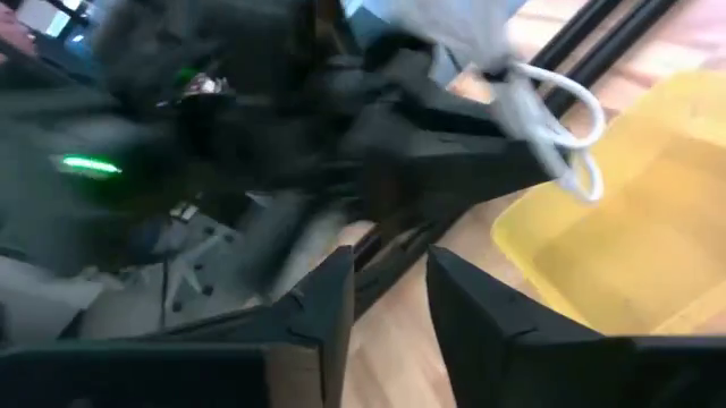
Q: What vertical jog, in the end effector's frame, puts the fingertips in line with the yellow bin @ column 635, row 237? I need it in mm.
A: down 72 mm
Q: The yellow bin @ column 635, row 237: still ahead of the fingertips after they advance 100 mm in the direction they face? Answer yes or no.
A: yes
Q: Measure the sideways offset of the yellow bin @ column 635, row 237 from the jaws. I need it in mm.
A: right 211 mm
